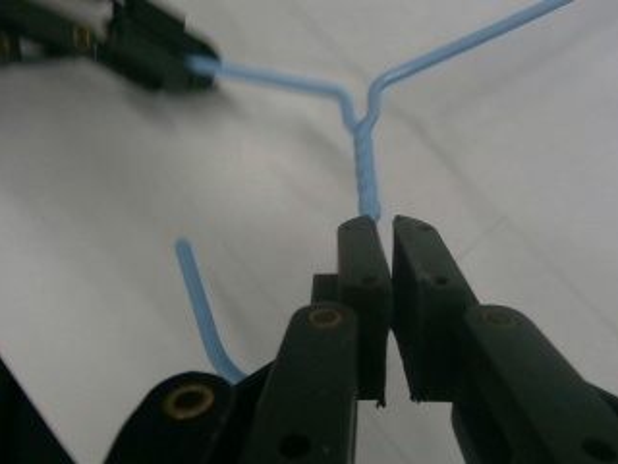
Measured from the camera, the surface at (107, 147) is 19.7 cm away.
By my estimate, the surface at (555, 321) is 15.3 cm from the camera.
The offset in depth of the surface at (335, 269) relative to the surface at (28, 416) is -2.8 cm.
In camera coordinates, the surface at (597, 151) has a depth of 15.5 cm.
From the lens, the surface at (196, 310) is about 18.1 cm away.
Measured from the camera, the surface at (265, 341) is 17.4 cm away.
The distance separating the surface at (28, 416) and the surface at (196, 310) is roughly 9.4 cm.
